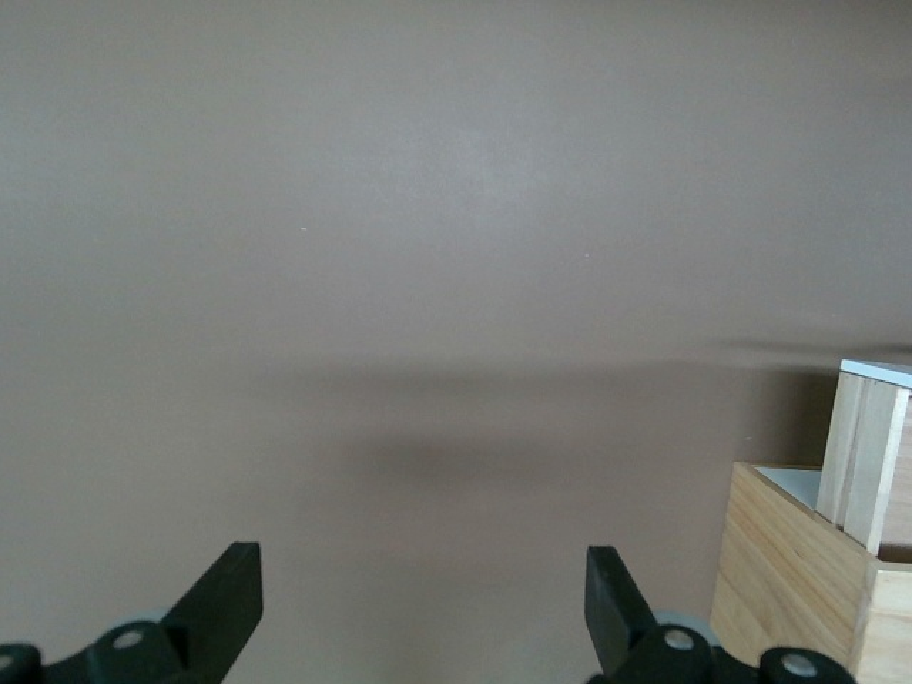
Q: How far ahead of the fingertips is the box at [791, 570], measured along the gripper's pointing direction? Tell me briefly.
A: 29.0 cm along the approach axis.
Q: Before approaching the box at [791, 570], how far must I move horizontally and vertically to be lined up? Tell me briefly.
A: 29.2 cm right and 15.3 cm down, roughly.
